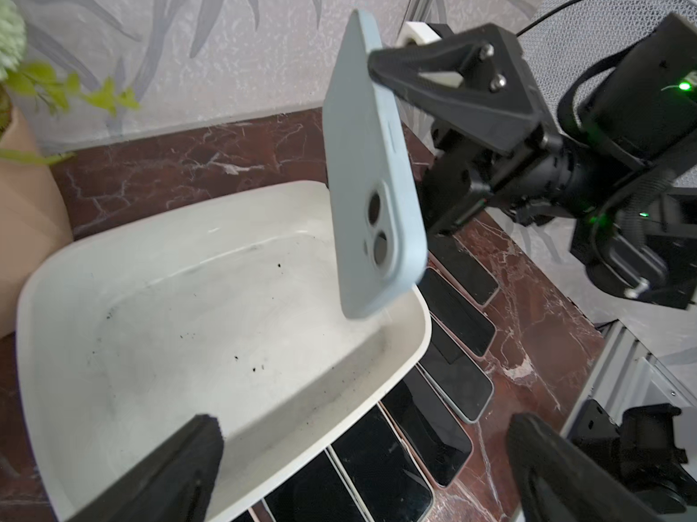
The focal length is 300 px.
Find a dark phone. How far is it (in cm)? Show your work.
Pixel: (390, 482)
Endpoints: (357, 491), (410, 456)
Span in pixels = sqrt((410 - 357)**2 + (491 - 456)**2) = 64 px
Real span ~ 7.0 cm
Depth = focal length * real span / span in pixels = 300 * 7.0 / 64 = 32.8 cm
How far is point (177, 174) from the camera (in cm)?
46.1
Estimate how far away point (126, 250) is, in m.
0.33
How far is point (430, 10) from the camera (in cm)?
66.1
